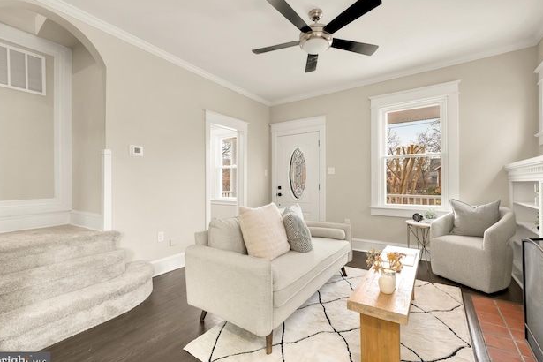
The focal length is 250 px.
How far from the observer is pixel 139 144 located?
298 centimetres

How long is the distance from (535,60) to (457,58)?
79 cm

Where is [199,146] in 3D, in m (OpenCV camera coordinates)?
(-1.09, -0.52, 3.73)

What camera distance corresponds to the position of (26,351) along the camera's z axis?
168cm

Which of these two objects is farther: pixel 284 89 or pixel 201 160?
pixel 284 89

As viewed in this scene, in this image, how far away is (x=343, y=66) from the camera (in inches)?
143

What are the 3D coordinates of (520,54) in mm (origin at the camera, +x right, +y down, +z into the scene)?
(3089, -1569, 3084)

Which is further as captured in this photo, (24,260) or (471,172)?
(471,172)

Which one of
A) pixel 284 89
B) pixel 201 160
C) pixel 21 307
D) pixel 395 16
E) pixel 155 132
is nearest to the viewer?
pixel 21 307

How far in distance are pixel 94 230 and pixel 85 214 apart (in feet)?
1.17

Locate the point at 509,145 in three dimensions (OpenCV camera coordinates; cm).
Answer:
(301, -45, 313)

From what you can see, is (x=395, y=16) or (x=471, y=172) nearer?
(x=395, y=16)

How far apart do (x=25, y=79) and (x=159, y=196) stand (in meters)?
1.96

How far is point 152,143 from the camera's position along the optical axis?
3.12m

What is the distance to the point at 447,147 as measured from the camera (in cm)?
351

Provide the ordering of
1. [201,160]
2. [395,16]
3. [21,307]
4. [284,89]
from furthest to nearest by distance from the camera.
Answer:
[284,89] > [201,160] > [395,16] > [21,307]

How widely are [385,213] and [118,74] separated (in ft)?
13.4

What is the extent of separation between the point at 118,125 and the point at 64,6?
3.76 ft

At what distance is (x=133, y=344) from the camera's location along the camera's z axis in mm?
1781

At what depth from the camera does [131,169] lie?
2.91m

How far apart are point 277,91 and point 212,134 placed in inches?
79.6

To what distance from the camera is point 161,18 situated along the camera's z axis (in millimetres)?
2582

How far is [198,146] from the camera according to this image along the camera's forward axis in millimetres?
3719
